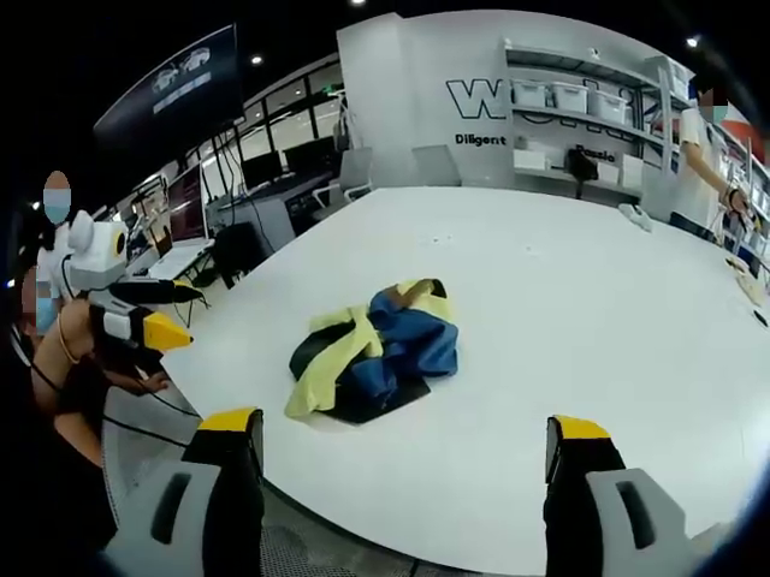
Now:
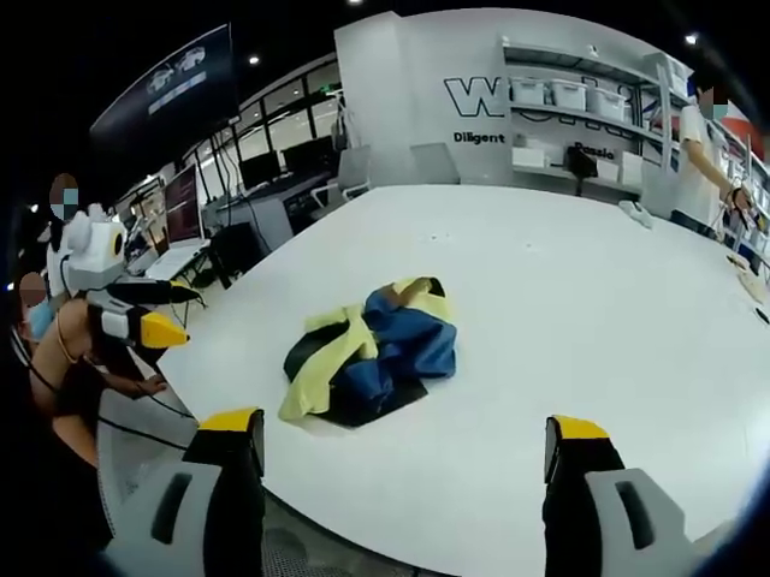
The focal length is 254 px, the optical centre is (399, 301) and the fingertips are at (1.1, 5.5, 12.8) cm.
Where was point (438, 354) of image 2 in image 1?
[441, 353]
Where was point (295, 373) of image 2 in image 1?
[301, 371]
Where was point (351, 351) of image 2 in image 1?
[358, 350]
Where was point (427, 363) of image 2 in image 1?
[430, 362]
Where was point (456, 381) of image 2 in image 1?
[458, 380]
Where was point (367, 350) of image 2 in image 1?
[373, 349]
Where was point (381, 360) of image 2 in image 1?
[386, 358]
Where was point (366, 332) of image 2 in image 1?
[371, 331]
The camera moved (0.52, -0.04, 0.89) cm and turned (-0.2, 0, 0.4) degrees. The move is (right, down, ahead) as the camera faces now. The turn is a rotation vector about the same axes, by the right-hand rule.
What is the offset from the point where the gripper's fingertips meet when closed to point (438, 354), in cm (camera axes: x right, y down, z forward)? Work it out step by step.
Same point in image 1: (441, 353)
Lens distortion: small
Corrected for the turn = (441, 353) rotated by (0.2, 0, -0.4) degrees = (441, 352)
Parallax in x = 441 - 438 = 3 px, too small to triangulate
Depth by eye ≈ 28.7 cm
Right of the camera = (x - centre x) * depth / focal length = (438 - 399) * 28.7 / 254 = 4.4 cm
Down from the camera = (y - centre y) * depth / focal length = (354 - 301) * 28.7 / 254 = 6.0 cm
Offset = (right, down, depth) - fingertips = (4.4, 6.0, 28.7) - (1.1, 5.5, 12.8) = (3.3, 0.5, 15.9) cm
Between the fingers? no
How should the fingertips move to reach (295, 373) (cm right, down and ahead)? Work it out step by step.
Same point in image 1: (301, 371)
Lens distortion: small
Corrected for the turn = (301, 371) rotated by (0.2, 0, -0.4) degrees = (302, 371)
Parallax in x = 302 - 295 = 7 px, too small to triangulate
Depth by eye ≈ 30.2 cm
Right of the camera ≈ -13.6 cm
Down from the camera ≈ 9.3 cm
Offset = (right, down, depth) - fingertips = (-13.6, 9.3, 30.2) - (1.1, 5.5, 12.8) = (-14.7, 3.8, 17.4) cm
Between the fingers? no
